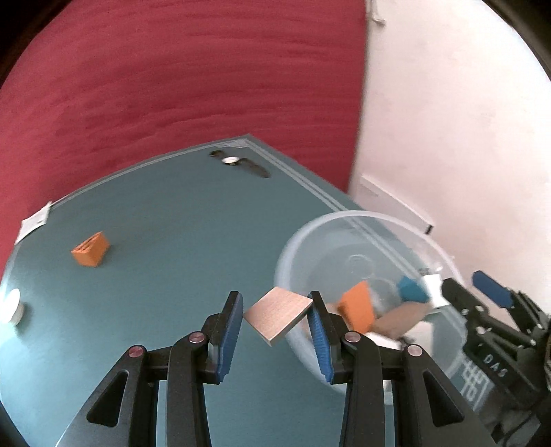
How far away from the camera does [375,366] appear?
0.060m

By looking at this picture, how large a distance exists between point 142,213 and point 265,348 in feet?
0.932

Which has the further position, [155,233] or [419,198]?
[419,198]

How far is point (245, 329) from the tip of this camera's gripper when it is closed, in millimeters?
74

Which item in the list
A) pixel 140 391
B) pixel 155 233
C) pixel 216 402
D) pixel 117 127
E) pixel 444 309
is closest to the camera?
pixel 140 391

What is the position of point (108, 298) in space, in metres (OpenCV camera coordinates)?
(-0.197, 0.066, 0.186)

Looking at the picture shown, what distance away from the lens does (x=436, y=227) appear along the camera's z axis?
0.629 metres

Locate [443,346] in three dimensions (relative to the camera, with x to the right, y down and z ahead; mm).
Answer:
(180, 113, 157)

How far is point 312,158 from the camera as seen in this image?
75.0 centimetres

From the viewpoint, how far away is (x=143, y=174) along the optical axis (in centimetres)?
39.9

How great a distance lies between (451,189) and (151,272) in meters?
0.826

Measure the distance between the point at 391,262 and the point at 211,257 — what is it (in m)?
0.223

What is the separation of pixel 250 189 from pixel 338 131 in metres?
0.590

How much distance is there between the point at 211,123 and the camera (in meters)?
0.507

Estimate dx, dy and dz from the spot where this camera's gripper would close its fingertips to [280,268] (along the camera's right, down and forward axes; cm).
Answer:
(0.3, -1.1, 6.3)

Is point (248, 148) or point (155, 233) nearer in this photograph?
point (155, 233)

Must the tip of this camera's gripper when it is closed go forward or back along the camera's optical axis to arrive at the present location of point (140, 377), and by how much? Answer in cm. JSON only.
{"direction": "back", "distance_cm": 7.9}

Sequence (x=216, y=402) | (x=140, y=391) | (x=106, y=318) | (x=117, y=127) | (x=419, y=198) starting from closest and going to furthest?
(x=140, y=391) < (x=216, y=402) < (x=106, y=318) < (x=117, y=127) < (x=419, y=198)

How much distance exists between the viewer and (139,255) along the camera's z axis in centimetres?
23.7

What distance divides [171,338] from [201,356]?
12.7cm

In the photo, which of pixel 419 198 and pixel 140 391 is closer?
pixel 140 391

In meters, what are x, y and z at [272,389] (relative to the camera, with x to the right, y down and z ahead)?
(-0.004, 0.119, 0.143)

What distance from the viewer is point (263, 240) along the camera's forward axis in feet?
0.870

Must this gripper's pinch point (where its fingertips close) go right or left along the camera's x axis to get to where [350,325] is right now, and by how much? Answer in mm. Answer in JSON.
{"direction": "right", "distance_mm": 62}

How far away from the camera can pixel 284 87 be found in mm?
525

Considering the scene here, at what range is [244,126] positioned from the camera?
1.828ft

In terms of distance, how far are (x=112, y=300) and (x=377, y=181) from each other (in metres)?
0.949
